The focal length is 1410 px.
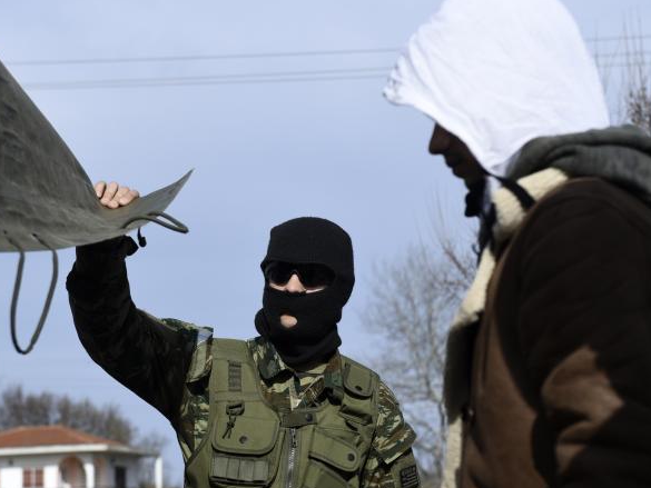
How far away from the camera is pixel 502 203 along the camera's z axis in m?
2.99

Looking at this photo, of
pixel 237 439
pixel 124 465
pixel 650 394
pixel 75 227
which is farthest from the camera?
pixel 124 465

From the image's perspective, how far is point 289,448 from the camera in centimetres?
521

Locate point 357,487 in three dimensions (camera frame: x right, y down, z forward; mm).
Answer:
(121, 913, 5278)

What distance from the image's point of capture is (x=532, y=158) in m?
2.99

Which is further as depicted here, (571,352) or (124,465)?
(124,465)

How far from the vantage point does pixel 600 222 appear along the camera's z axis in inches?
108

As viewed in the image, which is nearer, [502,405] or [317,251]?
[502,405]

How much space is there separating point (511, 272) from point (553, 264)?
0.62 ft

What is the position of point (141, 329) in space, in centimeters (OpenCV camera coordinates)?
(-69, 32, 529)

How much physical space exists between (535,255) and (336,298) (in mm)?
2924

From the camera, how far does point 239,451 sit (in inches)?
201

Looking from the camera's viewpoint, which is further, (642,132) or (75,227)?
(75,227)

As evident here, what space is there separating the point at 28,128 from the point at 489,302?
167 centimetres

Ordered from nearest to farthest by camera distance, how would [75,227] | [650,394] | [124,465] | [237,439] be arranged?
[650,394] < [75,227] < [237,439] < [124,465]

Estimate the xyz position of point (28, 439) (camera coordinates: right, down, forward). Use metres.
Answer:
(-16.12, 10.63, 75.98)

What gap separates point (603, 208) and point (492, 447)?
57 cm

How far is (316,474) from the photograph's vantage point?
514 centimetres

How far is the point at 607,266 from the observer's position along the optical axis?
8.85 feet

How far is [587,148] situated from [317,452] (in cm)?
253

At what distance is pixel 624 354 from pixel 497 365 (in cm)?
39

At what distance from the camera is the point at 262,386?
17.7 feet

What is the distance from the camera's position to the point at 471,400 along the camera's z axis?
3111mm
